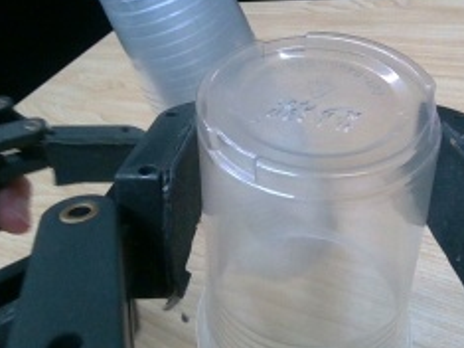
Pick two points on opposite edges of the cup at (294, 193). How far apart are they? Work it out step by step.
True span: about 4.4 cm
Opposite edges: (204, 193), (429, 193)
Span in pixels = 429 - 204 = 225 px
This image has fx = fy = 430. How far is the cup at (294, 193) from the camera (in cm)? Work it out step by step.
Depth = focal length * true span / span in pixels = 430 * 4.4 / 225 = 8.4 cm
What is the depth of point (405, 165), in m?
0.074
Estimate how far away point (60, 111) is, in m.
0.504
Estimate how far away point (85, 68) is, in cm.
58.2
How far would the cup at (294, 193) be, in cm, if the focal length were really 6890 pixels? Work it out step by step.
Depth = focal length * true span / span in pixels = 6890 * 4.4 / 225 = 134.7 cm
